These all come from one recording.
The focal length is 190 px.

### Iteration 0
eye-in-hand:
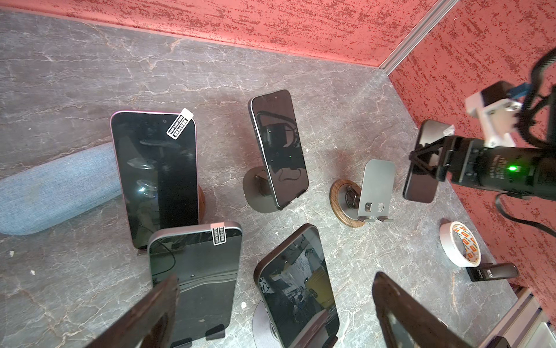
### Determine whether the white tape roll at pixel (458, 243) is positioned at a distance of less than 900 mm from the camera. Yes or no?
Yes

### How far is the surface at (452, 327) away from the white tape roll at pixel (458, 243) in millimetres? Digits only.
186

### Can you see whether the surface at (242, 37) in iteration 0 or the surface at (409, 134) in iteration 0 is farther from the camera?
surface at (409, 134) in iteration 0

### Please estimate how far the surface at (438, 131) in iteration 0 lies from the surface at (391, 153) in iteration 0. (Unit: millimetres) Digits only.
158


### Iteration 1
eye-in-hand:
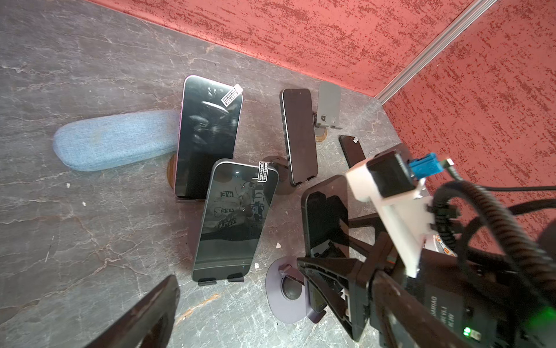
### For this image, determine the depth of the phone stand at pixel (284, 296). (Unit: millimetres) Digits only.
294


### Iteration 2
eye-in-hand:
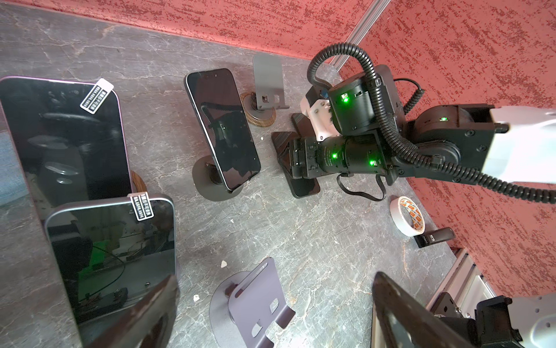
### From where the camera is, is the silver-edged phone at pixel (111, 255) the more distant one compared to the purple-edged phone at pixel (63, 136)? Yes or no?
No


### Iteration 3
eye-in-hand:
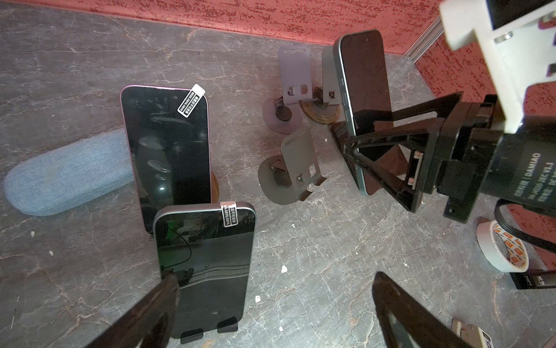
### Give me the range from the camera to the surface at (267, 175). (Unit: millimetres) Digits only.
325

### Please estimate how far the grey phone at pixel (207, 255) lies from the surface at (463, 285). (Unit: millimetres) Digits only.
456

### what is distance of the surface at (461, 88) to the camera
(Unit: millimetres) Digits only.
584


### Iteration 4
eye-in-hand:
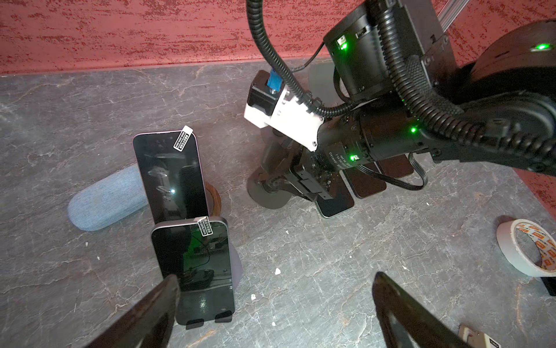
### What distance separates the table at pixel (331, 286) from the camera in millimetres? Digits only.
307

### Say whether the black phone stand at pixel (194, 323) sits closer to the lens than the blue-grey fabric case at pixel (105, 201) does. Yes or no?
Yes

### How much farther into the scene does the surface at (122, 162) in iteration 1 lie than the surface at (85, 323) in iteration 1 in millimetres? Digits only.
69

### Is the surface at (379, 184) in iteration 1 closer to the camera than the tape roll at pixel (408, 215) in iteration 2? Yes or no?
Yes

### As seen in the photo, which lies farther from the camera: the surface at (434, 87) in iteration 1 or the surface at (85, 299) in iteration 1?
surface at (434, 87) in iteration 1

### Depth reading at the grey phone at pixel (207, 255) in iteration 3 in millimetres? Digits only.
156

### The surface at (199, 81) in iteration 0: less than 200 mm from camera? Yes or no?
No

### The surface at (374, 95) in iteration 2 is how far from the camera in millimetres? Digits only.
213

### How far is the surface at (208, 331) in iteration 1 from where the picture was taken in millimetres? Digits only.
236

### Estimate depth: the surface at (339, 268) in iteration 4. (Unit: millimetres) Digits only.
320

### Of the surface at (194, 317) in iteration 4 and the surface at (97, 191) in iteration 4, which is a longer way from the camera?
surface at (97, 191) in iteration 4

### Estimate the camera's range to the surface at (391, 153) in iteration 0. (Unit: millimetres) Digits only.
523

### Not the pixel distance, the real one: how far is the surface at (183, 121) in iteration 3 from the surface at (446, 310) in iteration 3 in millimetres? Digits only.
471

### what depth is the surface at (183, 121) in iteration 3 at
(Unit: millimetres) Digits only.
188

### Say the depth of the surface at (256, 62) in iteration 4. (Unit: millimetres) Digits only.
518

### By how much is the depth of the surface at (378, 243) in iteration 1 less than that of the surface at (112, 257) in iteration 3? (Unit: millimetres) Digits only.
45

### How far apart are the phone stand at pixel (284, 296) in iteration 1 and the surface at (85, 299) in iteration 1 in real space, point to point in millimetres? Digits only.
236

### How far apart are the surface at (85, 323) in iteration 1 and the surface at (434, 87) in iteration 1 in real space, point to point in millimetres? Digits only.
1002

